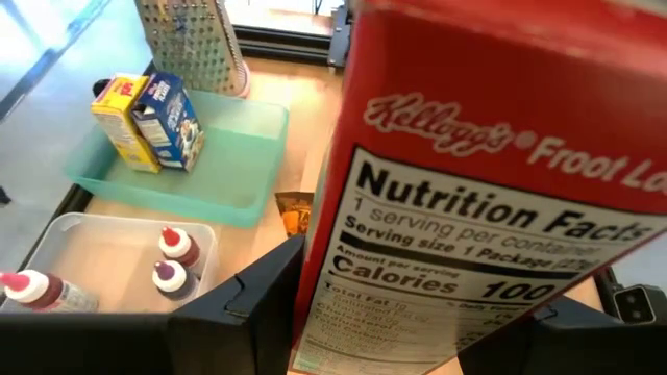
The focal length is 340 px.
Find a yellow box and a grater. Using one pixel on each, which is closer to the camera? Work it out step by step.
Yellow box: at (115, 100), depth ≈ 40.5 cm
Grater: at (191, 38), depth ≈ 49.9 cm
Comparison: 40.5 < 49.9
Closer to the camera: yellow box
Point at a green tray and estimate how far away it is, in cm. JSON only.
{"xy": [219, 194], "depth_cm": 49.0}
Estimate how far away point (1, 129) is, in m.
1.557
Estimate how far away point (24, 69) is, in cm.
178.5
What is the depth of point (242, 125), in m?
0.541
